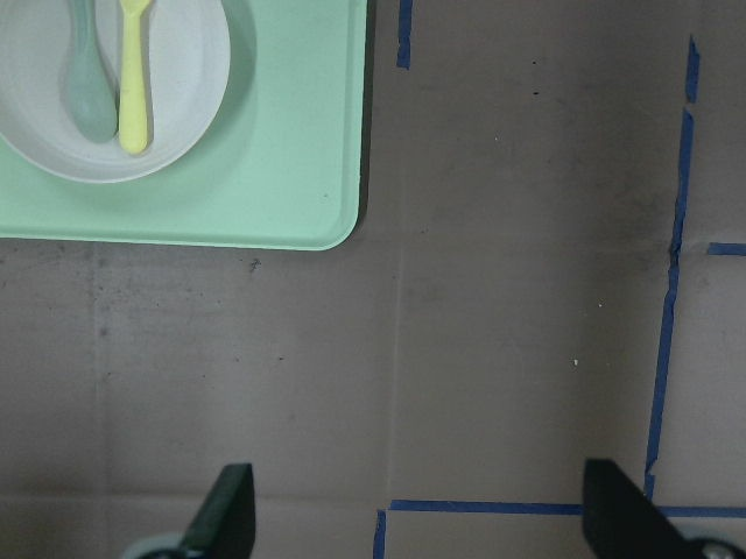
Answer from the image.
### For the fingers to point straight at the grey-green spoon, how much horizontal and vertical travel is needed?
237 millimeters to the left and 168 millimeters up to line up with the grey-green spoon.

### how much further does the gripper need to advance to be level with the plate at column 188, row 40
283 millimeters or so.

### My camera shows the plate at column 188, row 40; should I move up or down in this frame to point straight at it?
Camera frame says up.

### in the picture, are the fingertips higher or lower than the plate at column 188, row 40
The fingertips are lower in the picture.

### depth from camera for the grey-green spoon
Somewhere near 423 millimeters.

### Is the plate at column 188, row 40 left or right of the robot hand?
Left, that's it.

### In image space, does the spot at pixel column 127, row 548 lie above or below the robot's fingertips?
In the photo, the spot at pixel column 127, row 548 is below the robot's fingertips.

